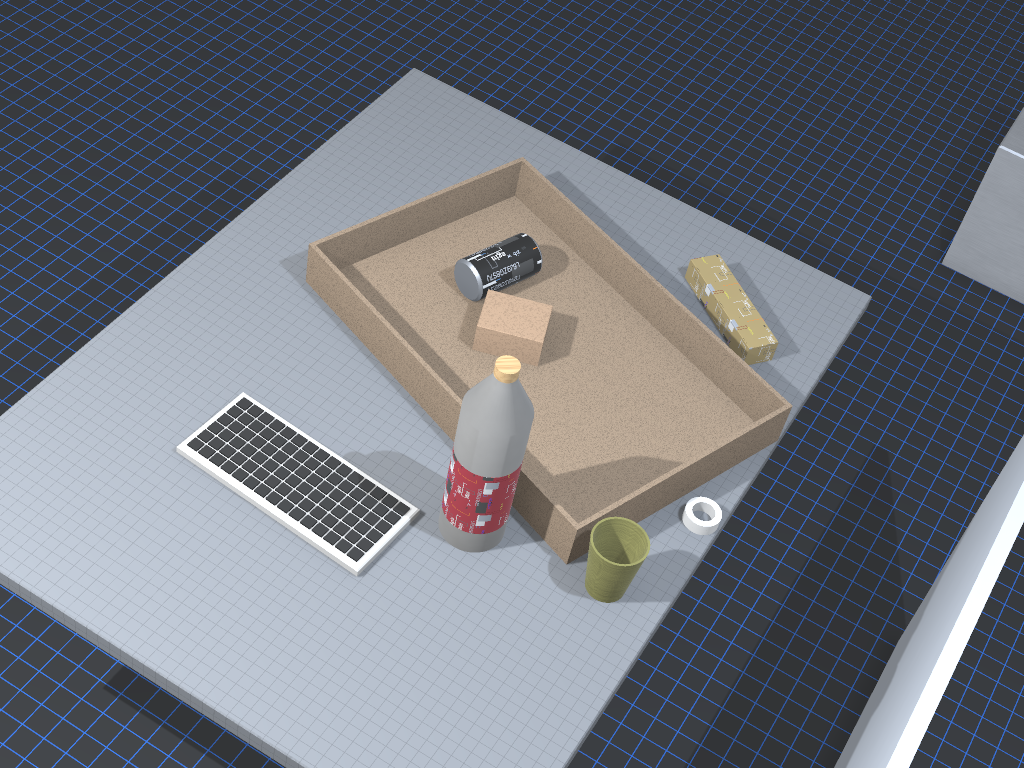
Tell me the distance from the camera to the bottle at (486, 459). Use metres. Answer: 1.91 m.
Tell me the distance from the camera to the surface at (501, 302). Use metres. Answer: 2.29 m.
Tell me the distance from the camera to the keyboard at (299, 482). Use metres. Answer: 2.06 m.
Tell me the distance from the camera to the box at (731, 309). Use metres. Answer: 2.38 m.
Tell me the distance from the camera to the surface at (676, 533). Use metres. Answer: 2.13 m.
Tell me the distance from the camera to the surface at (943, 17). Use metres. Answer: 4.43 m.
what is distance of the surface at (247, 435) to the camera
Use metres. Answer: 2.10 m.
